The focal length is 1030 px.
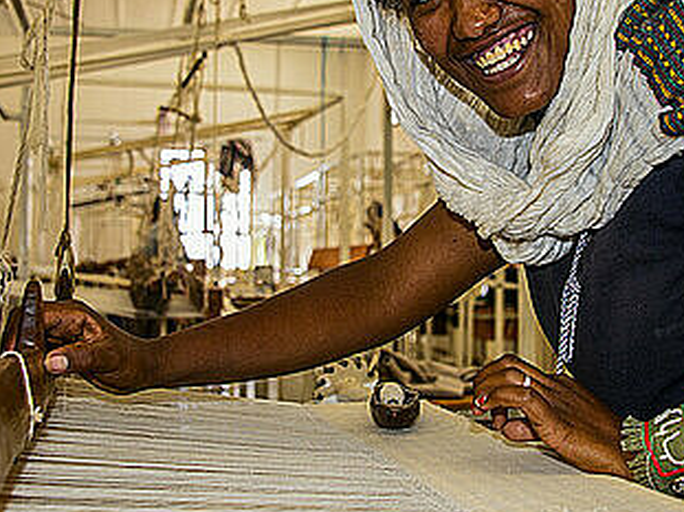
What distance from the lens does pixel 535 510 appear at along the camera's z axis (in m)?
0.67

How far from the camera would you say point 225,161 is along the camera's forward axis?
411 centimetres

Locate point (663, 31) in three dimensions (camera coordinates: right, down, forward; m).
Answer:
(0.26, -0.18, 0.81)

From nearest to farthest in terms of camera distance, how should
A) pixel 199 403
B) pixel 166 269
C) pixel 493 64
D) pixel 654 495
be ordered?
pixel 654 495
pixel 493 64
pixel 199 403
pixel 166 269

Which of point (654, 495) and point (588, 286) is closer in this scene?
point (654, 495)

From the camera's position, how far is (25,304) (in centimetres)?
92

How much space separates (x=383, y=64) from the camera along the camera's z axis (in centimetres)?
118

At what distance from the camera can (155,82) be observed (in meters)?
10.3

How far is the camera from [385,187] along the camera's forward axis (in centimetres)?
357

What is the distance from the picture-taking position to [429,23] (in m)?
0.99

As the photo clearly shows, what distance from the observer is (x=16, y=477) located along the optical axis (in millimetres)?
670

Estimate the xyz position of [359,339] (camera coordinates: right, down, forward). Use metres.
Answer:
(0.02, 0.10, 1.25)

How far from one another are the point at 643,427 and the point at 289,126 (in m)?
4.24

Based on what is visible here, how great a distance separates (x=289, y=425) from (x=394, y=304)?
10.1 inches

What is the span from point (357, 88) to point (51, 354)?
34.5ft

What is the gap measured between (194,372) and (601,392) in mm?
461

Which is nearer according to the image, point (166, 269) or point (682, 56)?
point (682, 56)

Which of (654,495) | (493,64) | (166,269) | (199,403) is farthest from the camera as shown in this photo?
(166,269)

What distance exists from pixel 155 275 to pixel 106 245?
282 inches

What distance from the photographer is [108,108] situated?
10.7 meters

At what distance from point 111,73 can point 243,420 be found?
33.4 ft

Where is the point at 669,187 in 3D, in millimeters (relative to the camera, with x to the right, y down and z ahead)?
(286, -59, 881)
